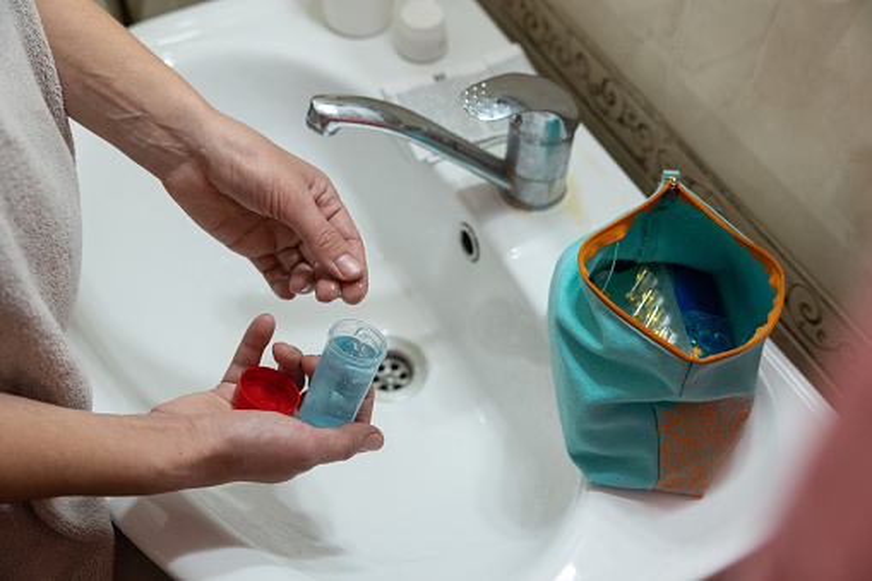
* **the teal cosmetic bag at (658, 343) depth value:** 72 centimeters.
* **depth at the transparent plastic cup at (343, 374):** 80 centimeters.
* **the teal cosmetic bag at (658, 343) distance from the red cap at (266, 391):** 25 centimeters.
